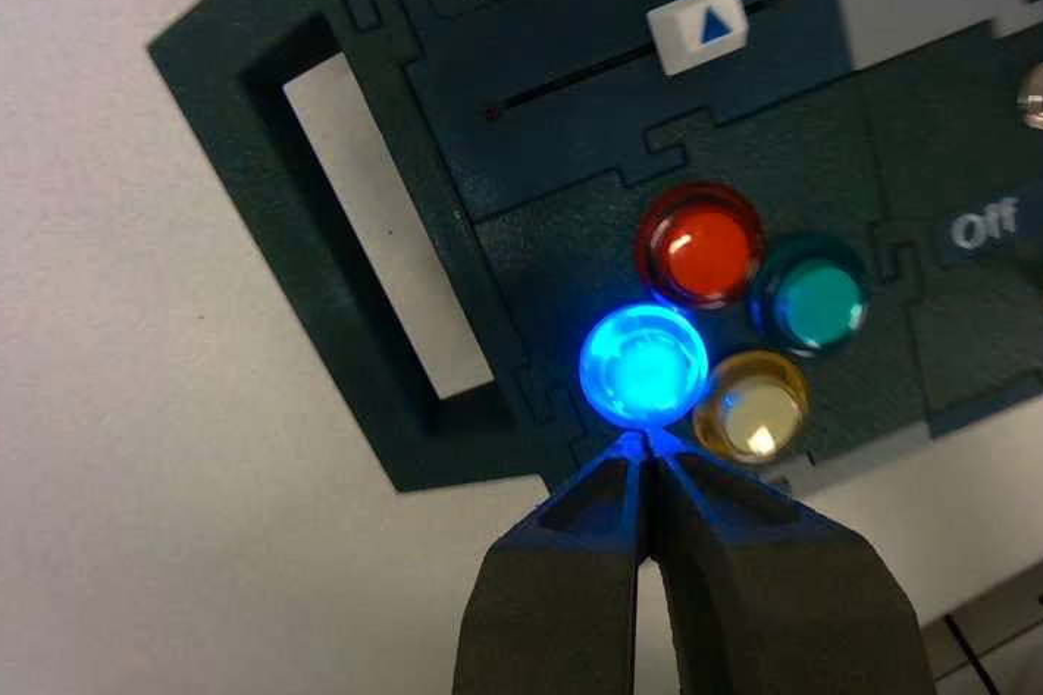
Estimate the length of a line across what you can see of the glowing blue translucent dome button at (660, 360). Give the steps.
Real size ≈ 3.2 cm
Opposite edges: (582, 387), (704, 346)
Size in the image = sqrt((704 - 582)^2 + (387 - 346)^2) = 129 px
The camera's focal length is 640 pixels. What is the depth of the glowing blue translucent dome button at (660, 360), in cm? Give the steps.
Depth = focal length * real size / size in the image = 640 * 3.2 / 129 = 15.9 cm
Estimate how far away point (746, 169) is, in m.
0.155
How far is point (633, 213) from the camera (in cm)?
15.4
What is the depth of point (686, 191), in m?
0.153
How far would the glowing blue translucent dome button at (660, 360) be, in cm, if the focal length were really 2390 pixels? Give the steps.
Depth = focal length * real size / size in the image = 2390 * 3.2 / 129 = 59.3 cm
